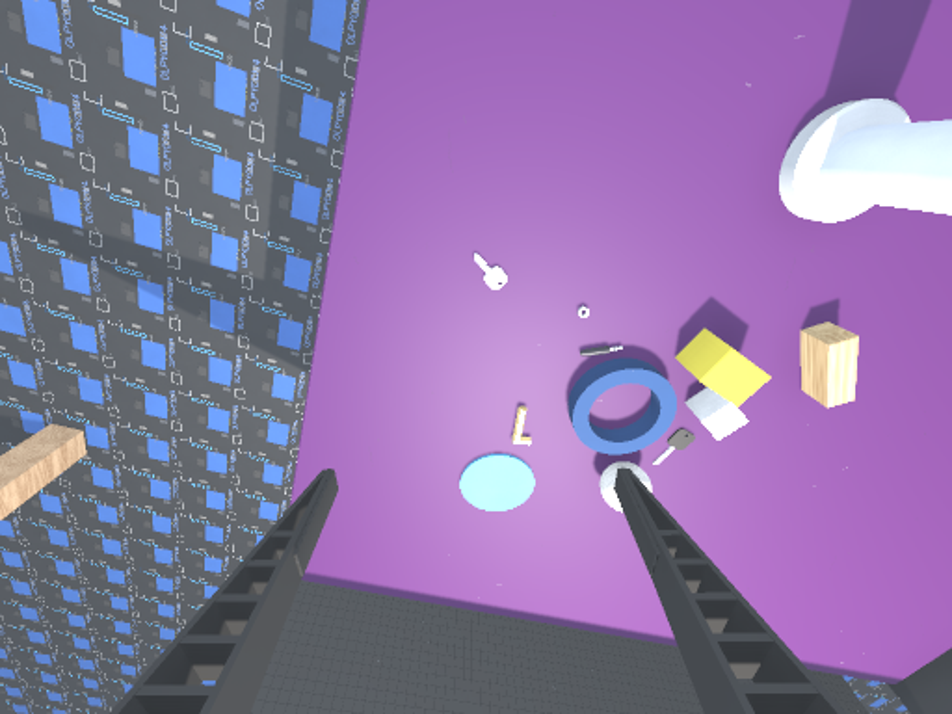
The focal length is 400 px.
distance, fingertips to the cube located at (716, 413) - 37.7 centimeters
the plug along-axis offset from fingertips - 27.0 centimeters
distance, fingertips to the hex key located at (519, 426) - 32.6 centimeters
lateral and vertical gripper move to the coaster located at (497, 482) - 2.7 centimeters to the right; 26.9 centimeters down
